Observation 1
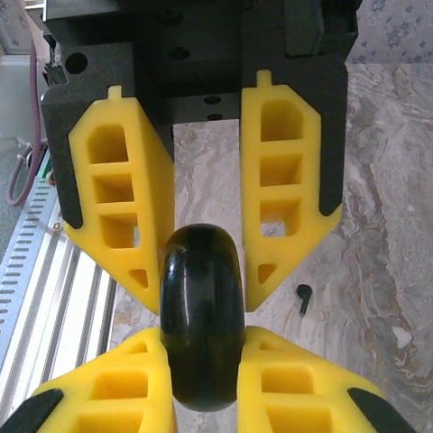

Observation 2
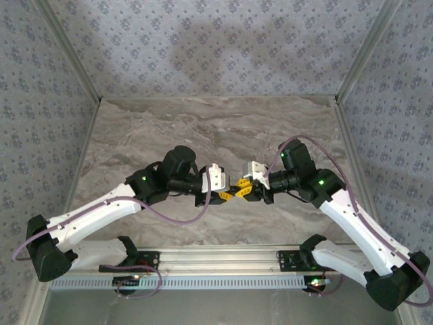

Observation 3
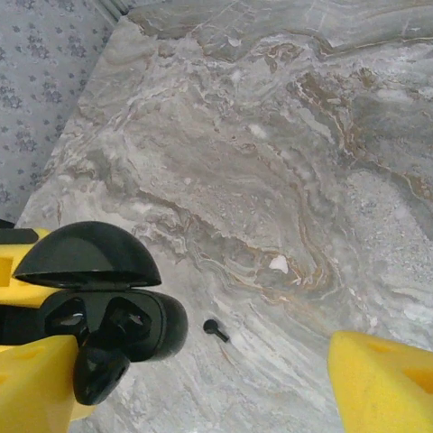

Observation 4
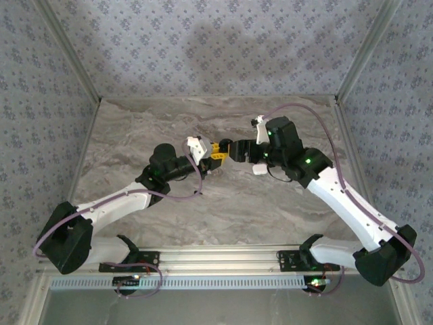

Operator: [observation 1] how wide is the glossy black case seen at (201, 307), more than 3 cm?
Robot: no
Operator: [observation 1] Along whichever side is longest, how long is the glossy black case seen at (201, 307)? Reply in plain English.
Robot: Looks like 4.5 cm.
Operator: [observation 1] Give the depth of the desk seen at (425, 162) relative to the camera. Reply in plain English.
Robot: The desk seen at (425, 162) sits about 50.3 cm away.
